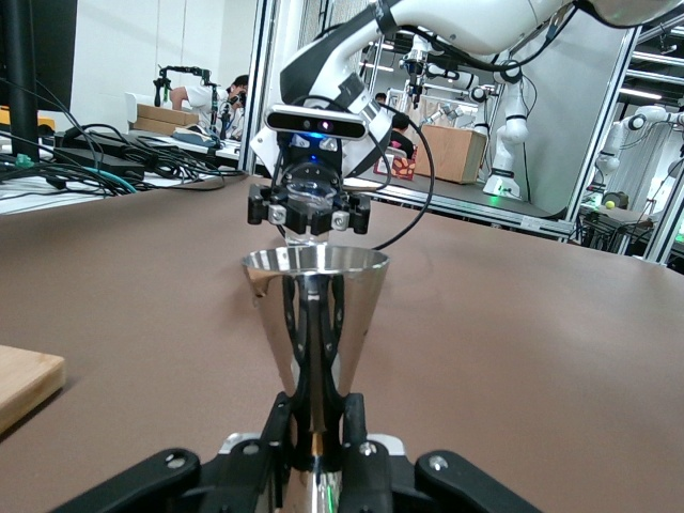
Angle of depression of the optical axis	16 degrees
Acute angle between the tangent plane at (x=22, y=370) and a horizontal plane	1 degree
